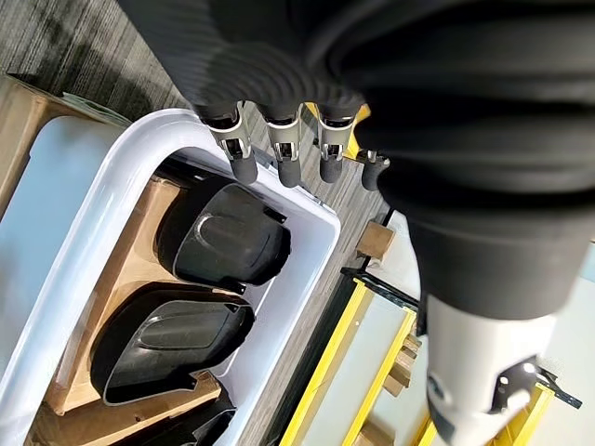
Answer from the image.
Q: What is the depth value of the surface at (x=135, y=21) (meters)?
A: roughly 0.069m
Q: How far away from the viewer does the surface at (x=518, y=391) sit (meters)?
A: roughly 0.068m
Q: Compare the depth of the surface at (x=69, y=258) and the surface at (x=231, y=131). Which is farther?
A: the surface at (x=69, y=258)
